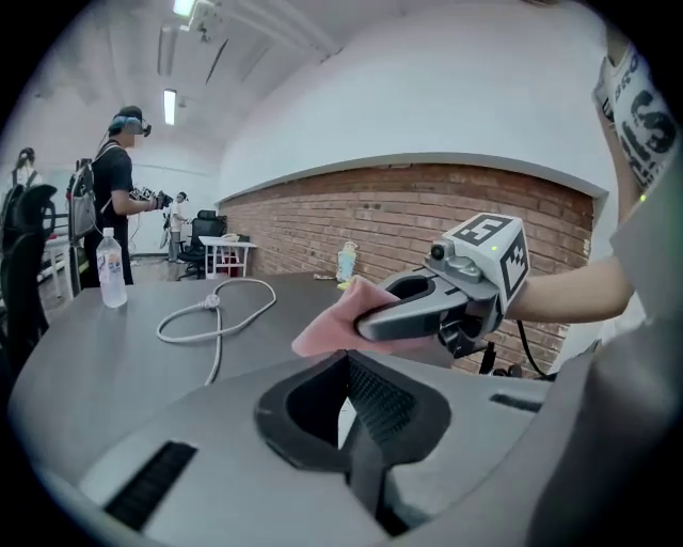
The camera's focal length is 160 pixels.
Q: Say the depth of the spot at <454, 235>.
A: 16.0 cm.
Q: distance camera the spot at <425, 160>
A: 61.1 cm.
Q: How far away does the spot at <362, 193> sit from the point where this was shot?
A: 91.7 cm.
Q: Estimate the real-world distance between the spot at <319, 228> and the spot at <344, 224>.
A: 22.9 cm.
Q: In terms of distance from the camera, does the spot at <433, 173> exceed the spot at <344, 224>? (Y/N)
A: N.
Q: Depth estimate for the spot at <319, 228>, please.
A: 115.7 cm.
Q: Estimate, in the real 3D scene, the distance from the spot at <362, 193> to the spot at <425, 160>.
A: 40.5 cm.
